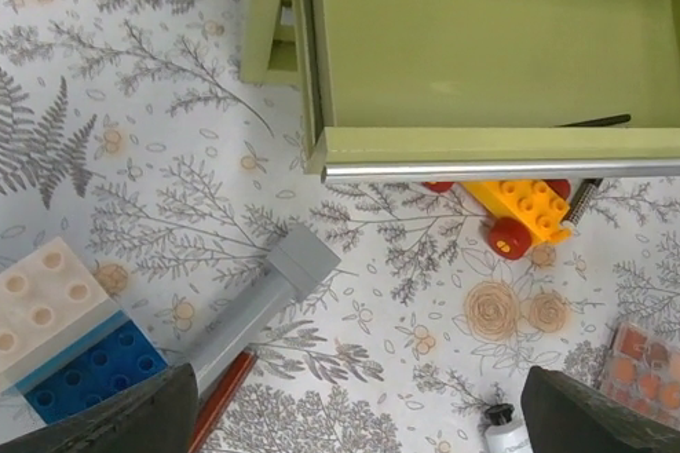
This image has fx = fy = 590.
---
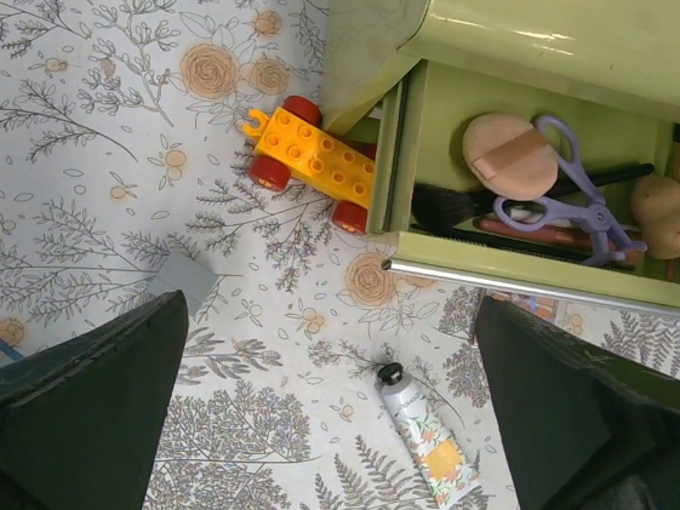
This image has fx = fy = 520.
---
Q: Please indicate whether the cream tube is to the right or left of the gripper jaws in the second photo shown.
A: right
